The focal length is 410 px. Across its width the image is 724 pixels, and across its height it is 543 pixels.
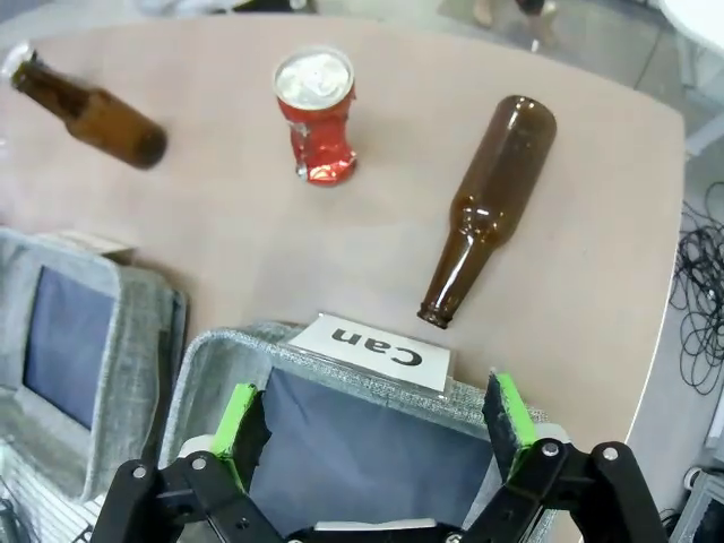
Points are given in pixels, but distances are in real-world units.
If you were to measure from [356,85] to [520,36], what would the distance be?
4.035ft

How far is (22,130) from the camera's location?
0.456m

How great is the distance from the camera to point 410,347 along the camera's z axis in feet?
1.046

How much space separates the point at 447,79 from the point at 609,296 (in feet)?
0.798

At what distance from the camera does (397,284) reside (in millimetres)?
340

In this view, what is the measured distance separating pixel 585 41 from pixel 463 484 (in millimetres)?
1545

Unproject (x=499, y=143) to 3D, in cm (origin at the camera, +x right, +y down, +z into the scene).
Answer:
(10.3, -10.5, 28.9)

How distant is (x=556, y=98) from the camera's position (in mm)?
328

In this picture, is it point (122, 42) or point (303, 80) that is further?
point (122, 42)

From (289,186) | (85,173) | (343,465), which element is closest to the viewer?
(343,465)

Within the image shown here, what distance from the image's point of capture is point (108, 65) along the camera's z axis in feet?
1.406

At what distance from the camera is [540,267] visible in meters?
0.321

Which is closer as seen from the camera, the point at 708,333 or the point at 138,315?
the point at 138,315

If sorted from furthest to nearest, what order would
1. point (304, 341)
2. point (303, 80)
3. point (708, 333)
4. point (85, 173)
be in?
1. point (708, 333)
2. point (85, 173)
3. point (304, 341)
4. point (303, 80)

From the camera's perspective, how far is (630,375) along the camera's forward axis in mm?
299

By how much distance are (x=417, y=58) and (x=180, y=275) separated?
1.025 feet

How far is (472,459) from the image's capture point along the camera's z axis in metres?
0.311

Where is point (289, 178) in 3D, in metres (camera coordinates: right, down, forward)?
(-0.068, -0.094, 0.365)

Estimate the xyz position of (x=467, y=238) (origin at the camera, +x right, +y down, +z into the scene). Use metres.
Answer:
(0.077, -0.031, 0.294)

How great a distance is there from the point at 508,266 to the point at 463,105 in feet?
0.493

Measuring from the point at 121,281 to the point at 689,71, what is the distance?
1.831m

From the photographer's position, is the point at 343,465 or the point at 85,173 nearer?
the point at 343,465

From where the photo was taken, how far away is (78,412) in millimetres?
378
